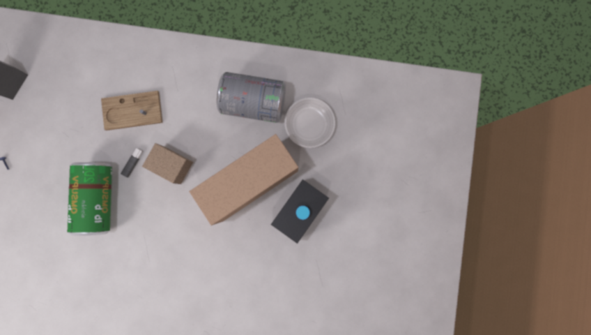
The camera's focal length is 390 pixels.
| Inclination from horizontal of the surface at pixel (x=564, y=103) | 90 deg |
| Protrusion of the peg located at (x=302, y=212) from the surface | 16 mm |
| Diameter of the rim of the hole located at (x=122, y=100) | 10 mm |
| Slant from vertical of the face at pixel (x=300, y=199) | 90 deg |
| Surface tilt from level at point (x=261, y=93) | 0 deg |
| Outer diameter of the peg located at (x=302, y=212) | 21 mm |
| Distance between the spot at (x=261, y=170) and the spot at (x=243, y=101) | 128 mm |
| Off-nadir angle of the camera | 4 deg |
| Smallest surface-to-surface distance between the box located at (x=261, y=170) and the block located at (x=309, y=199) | 18 mm |
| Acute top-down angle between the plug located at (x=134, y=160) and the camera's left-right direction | 61 deg |
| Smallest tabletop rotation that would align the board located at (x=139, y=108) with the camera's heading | 81 deg |
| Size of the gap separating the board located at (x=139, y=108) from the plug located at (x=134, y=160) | 41 mm |
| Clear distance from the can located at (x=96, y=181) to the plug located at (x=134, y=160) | 14 mm |
